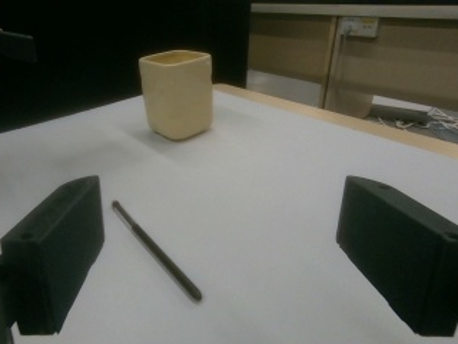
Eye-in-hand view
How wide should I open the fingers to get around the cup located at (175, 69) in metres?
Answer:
0.099 m.
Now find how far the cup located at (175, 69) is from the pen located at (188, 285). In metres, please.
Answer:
0.274 m.
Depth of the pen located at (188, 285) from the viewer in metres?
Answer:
0.236 m.
